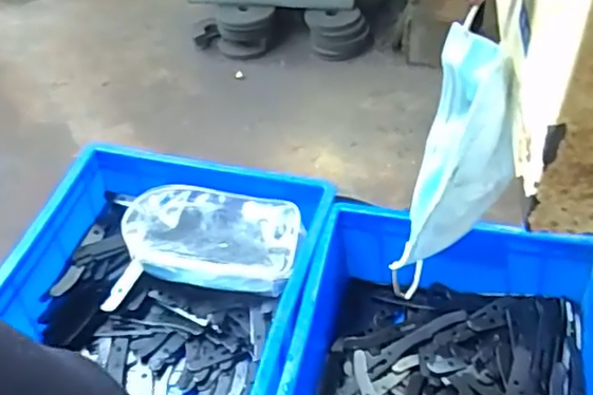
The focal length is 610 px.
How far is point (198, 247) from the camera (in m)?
0.671
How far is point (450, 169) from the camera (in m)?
0.364
